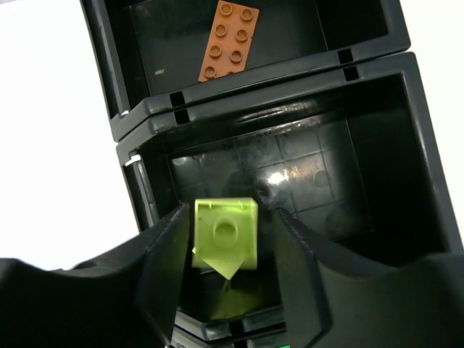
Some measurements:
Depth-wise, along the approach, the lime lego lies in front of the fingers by 1.1 cm.
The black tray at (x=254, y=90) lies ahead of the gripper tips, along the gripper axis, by 4.5 cm.
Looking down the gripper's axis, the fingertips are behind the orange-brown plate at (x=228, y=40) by 13.0 cm.
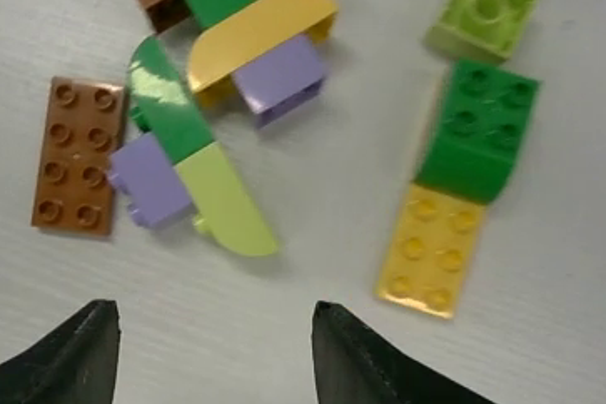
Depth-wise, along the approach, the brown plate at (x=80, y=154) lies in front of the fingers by 11.5 cm.
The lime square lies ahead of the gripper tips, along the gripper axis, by 15.0 cm.
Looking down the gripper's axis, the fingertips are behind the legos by 13.0 cm.
